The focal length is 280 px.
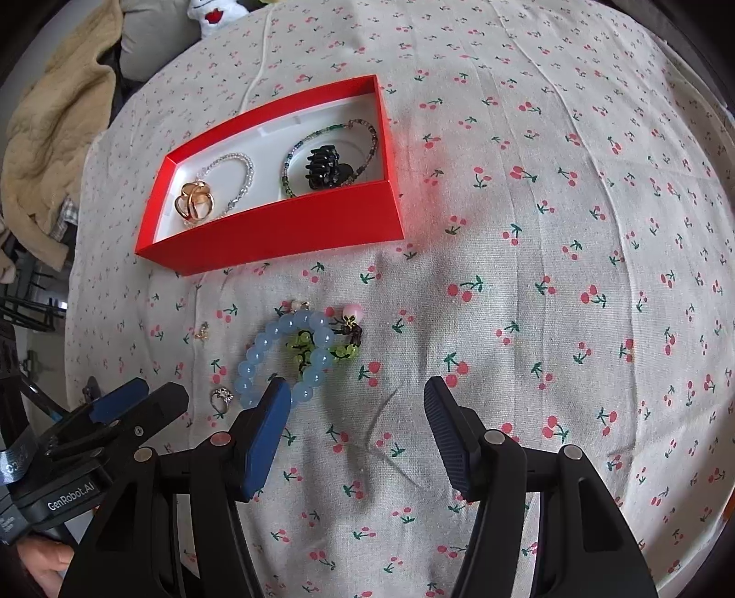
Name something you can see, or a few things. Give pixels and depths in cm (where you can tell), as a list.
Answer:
- dark beaded strand (331, 134)
- clear beaded bracelet (234, 177)
- small pink bead (354, 313): 15.8 cm

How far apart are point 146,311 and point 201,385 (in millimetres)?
101

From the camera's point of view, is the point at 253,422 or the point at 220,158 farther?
the point at 220,158

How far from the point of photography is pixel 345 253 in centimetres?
16.7

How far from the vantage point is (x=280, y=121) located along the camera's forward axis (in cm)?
15.7

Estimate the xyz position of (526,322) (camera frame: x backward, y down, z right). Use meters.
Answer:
(-0.130, 0.006, 0.087)

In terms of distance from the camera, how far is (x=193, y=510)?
1.79 inches

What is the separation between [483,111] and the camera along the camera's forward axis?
15.8 cm

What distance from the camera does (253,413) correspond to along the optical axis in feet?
0.29

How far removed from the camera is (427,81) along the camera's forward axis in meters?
0.17

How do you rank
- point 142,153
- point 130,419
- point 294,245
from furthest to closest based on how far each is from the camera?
point 142,153 > point 294,245 > point 130,419

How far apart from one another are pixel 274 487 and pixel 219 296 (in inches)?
5.40

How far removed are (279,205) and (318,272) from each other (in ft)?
0.18

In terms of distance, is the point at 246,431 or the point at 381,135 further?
the point at 381,135

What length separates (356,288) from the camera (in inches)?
6.40

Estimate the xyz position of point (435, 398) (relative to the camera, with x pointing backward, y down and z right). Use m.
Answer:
(-0.102, 0.033, 0.029)

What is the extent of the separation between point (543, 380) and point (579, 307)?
0.04m

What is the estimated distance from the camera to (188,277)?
203 mm
